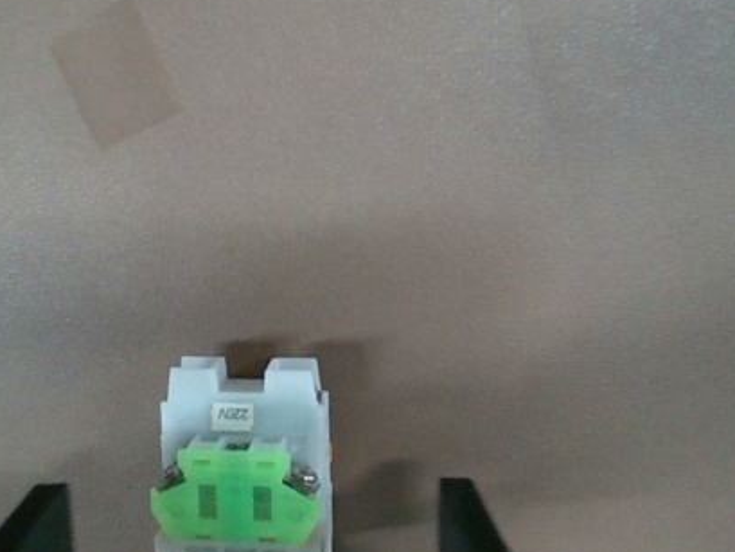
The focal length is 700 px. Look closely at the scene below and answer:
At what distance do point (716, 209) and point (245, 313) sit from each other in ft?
0.360

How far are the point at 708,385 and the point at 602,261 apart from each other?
1.49 inches

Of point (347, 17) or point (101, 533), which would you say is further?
point (101, 533)

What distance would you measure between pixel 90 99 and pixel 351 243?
0.071 m

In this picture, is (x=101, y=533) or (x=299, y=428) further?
(x=101, y=533)

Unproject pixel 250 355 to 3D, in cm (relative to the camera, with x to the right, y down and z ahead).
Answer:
(-2.9, 1.9, 16.9)

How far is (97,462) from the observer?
175 millimetres

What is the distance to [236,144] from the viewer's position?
160mm

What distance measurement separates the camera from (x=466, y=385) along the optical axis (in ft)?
0.555

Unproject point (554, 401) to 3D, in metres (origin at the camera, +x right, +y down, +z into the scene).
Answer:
(0.043, 0.029, 0.169)

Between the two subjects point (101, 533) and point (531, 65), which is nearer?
point (531, 65)

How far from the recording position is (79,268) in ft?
0.545

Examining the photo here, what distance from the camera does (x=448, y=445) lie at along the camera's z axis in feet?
0.564

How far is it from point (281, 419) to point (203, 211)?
5.2 centimetres

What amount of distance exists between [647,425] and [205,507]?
103 mm

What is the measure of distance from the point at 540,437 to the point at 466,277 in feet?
0.139

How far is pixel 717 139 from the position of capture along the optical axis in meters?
0.158

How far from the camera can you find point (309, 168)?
0.161 metres

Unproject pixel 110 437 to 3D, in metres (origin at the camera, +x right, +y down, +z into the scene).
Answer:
(-0.065, 0.041, 0.174)

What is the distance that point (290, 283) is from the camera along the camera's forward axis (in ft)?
0.544

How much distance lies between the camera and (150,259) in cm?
16.6
